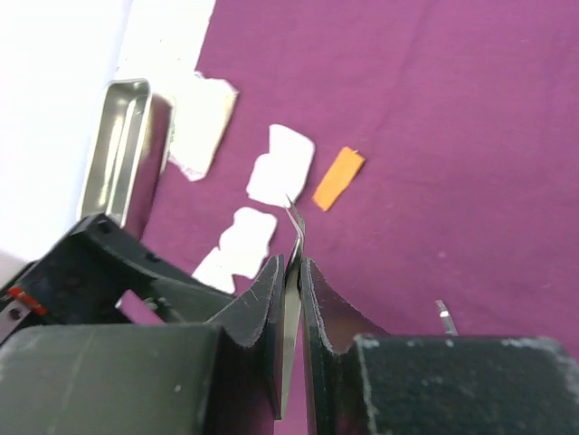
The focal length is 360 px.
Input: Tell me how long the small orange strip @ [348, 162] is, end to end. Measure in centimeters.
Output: Estimated 5.7 centimeters.
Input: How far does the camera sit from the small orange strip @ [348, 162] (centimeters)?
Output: The small orange strip @ [348, 162] sits about 30.9 centimeters away.
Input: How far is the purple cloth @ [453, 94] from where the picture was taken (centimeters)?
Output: Close to 26.2 centimeters.
